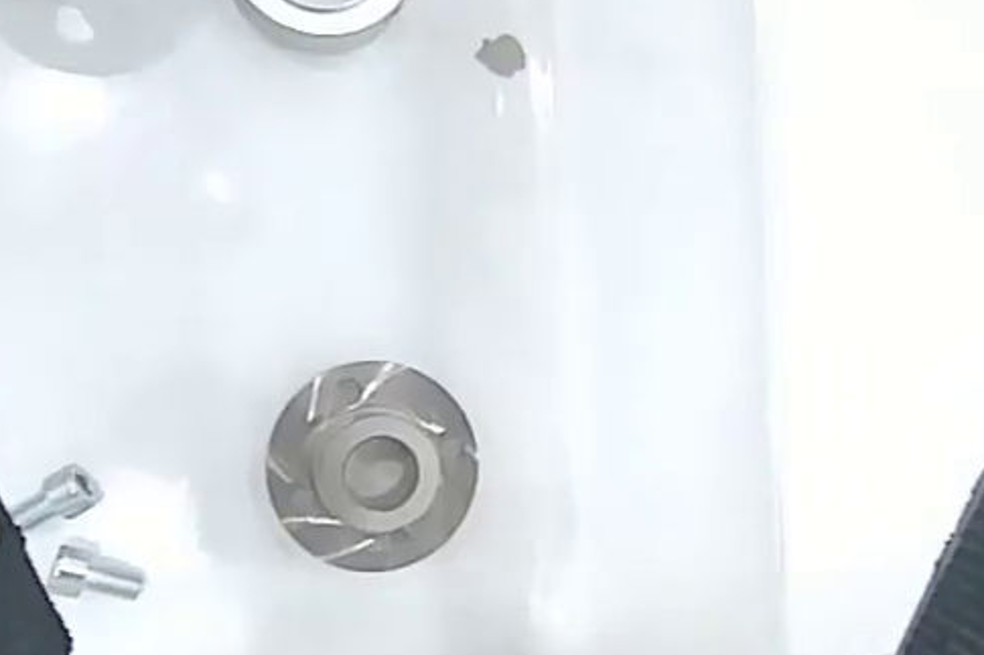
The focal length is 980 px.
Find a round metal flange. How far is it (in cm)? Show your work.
Pixel: (370, 455)
Endpoints: (266, 466), (477, 466)
Apparent size = 477 − 266 = 211 px
True size ≈ 5.4 cm
Distance from the camera = focal length × true size / apparent size = 980 × 5.4 / 211 = 25.1 cm
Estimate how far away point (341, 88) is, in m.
0.259
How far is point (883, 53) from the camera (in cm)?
30.0
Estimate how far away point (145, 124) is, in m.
0.247
